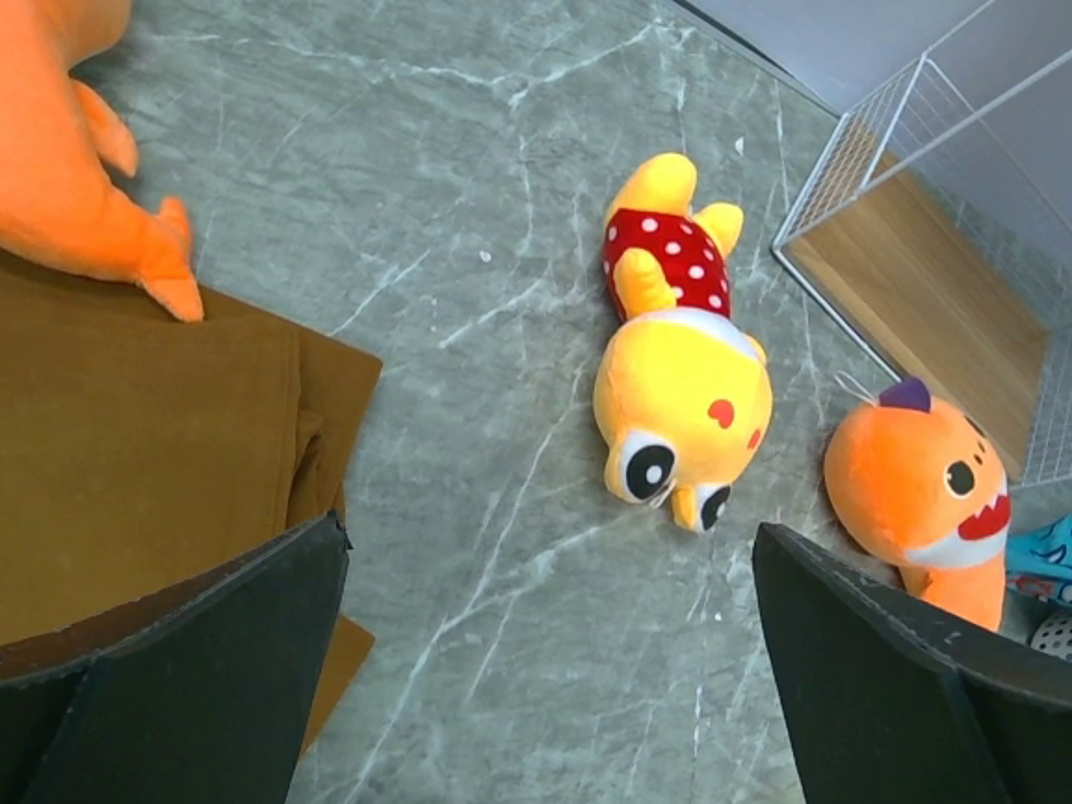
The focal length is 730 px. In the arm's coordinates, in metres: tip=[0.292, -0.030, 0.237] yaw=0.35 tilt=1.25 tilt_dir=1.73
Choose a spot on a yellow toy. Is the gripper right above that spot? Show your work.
Yellow toy: pixel (684, 398)
Going straight down, the gripper lands at: (327, 618)
Offset right in the image ≈ 0.143 m
Offset up in the image ≈ 0.109 m
Image right, in the arm's axes = (cos(yaw), sin(yaw)) = (cos(0.35), sin(0.35)) = (0.939, 0.343)
Image up, in the arm's axes = (-sin(yaw), cos(yaw)) = (-0.343, 0.939)
Move = offset right · image right + offset up · image up = 0.143 · (0.939, 0.343) + 0.109 · (-0.343, 0.939) = (0.097, 0.151) m
Goal = tip + move = (0.292, -0.030) + (0.097, 0.151) = (0.389, 0.121) m
Length of the move = √(0.097² + 0.151²) = 0.179 m
Lined up (within 0.02 m)? 0.179 ≥ 0.02, so no
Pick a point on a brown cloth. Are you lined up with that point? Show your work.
Brown cloth: pixel (156, 444)
Going straight down, the gripper lands at: (327, 618)
Offset right in the image ≈ -0.079 m
Offset up in the image ≈ 0.050 m
Image right, in the arm's axes = (cos(yaw), sin(yaw)) = (cos(0.35), sin(0.35)) = (0.939, 0.343)
Image up, in the arm's axes = (-sin(yaw), cos(yaw)) = (-0.343, 0.939)
Move = offset right · image right + offset up · image up = -0.079 · (0.939, 0.343) + 0.050 · (-0.343, 0.939) = (-0.091, 0.020) m
Goal = tip + move = (0.292, -0.030) + (-0.091, 0.020) = (0.201, -0.010) m
Length of the move = √((-0.091)² + 0.020²) = 0.093 m
Lined up (within 0.02 m)? 0.093 ≥ 0.02, so no
